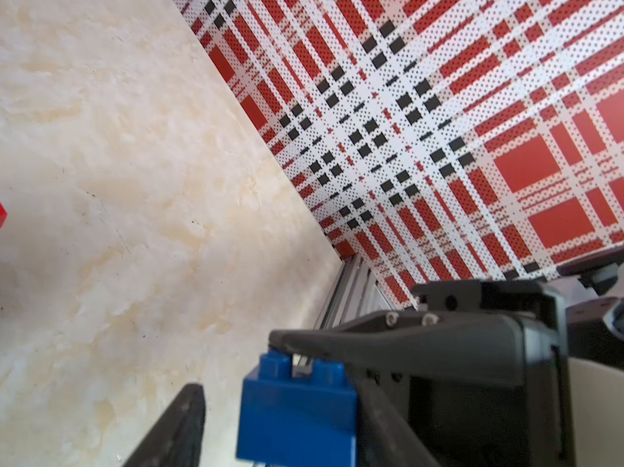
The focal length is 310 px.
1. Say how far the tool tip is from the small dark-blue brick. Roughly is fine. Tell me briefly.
1 cm, roughly.
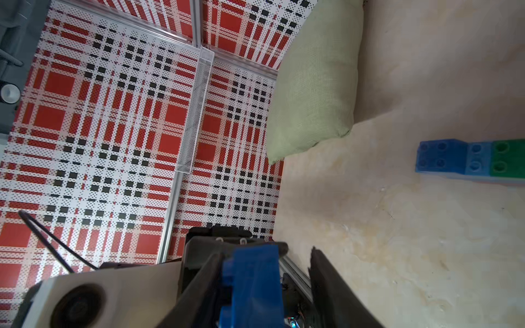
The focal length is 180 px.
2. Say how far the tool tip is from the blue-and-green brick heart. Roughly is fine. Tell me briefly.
22 cm, roughly.
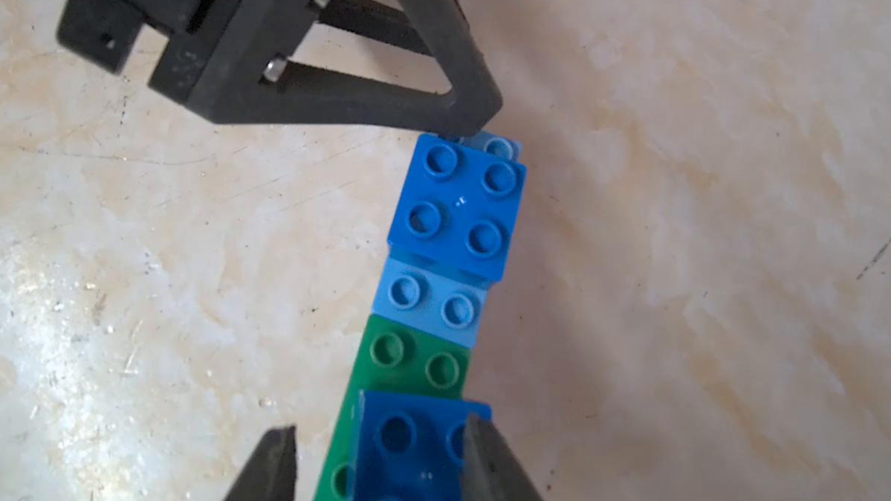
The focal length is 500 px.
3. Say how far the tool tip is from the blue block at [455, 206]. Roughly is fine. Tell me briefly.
7 cm, roughly.
